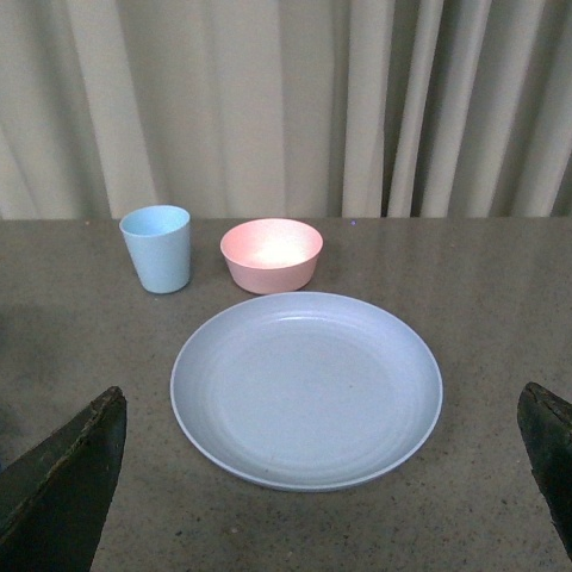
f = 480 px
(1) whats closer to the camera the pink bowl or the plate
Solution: plate
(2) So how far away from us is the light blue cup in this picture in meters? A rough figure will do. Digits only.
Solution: 0.52
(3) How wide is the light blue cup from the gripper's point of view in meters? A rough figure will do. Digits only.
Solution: 0.07
